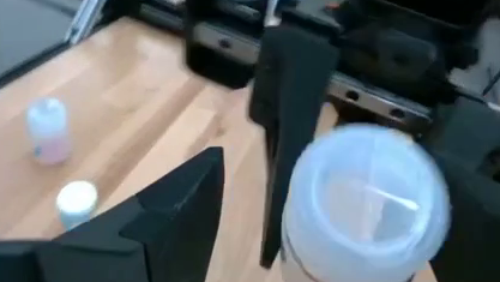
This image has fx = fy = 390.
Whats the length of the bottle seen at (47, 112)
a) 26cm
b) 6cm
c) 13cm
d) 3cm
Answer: b)
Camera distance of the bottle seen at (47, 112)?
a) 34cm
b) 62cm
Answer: a)
